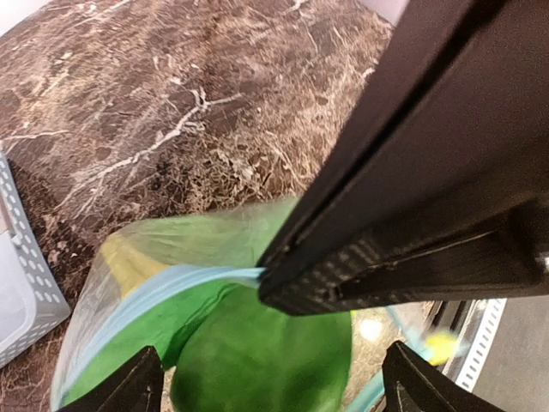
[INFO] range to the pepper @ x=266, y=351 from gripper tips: 0.005 m
